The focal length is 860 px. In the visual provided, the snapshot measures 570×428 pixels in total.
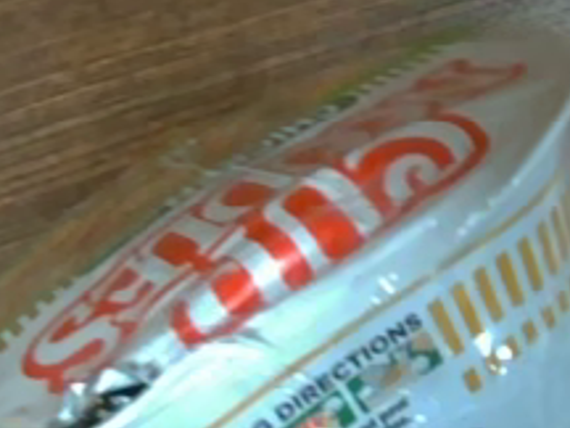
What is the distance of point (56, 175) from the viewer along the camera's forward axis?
160mm

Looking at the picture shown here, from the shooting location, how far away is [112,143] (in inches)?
6.40

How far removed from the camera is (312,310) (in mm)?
83

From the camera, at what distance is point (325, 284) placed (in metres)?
0.083

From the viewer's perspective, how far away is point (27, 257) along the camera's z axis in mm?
160

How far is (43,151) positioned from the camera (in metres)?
0.160

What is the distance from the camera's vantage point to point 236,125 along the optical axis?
167mm

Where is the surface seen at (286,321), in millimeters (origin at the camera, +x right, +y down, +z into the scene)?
(0, 10, 82)

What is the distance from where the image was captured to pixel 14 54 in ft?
0.516

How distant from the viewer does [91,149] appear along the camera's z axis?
0.162 m
